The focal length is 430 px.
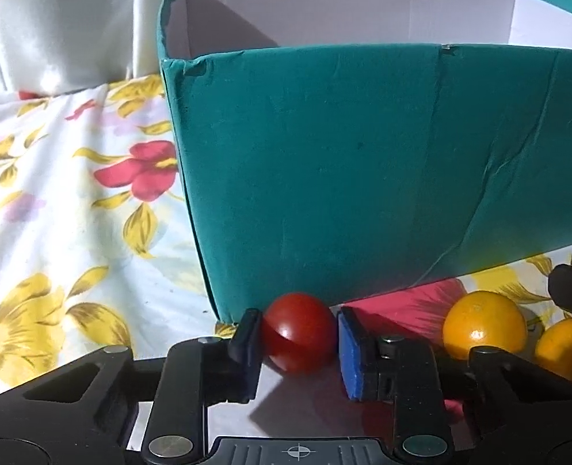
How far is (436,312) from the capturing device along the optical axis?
174 mm

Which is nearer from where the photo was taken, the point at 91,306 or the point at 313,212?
the point at 313,212

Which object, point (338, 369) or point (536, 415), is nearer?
point (536, 415)

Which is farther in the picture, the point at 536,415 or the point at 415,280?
the point at 415,280

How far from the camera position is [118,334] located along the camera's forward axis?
0.17 m

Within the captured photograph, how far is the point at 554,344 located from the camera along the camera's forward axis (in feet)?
0.43

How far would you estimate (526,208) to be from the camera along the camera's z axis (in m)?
0.17

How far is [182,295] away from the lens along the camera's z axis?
0.611 feet

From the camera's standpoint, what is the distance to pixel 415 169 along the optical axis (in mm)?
137

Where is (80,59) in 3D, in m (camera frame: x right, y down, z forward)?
(-0.199, -0.165, 0.358)

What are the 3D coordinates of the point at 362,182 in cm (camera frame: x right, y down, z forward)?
(2.5, -1.6, 13.6)

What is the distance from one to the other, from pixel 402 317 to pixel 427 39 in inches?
9.82

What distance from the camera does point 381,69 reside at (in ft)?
0.36

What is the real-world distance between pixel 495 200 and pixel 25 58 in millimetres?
410

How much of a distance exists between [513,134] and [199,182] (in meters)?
0.11

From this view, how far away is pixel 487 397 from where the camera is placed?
74mm

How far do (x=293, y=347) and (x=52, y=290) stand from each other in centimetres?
12.6

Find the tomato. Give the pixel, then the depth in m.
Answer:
(299, 340), 0.134 m
